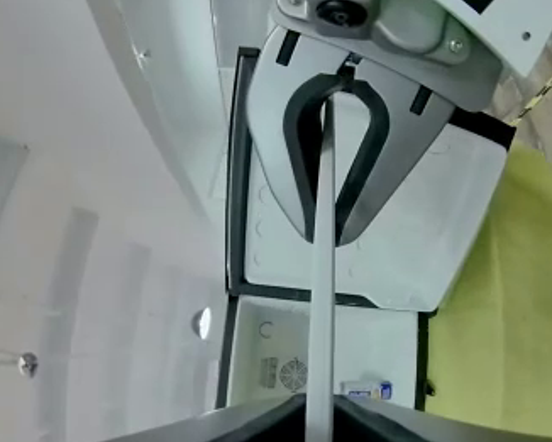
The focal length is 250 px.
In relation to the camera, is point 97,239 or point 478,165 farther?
point 97,239

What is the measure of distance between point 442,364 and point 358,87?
589 mm

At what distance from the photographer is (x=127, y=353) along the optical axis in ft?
9.68

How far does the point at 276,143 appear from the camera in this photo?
133 mm

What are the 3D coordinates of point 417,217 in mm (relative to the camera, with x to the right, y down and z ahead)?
(245, -13, 407)

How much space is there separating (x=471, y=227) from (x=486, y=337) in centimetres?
20.8

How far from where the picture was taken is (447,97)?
0.315 ft

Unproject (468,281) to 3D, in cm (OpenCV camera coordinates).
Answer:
(39.3, 11.3, 42.4)

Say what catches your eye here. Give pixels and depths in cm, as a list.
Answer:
- shelf [320, 329]: 9.9 cm

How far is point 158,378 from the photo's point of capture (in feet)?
9.99

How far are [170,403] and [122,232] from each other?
2391 mm

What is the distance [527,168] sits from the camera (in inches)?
16.91

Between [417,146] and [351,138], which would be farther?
[351,138]

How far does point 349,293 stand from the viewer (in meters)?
0.48

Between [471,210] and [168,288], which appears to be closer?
[471,210]

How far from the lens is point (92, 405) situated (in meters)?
2.27

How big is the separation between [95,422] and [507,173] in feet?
13.42

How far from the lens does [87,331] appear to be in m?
2.61
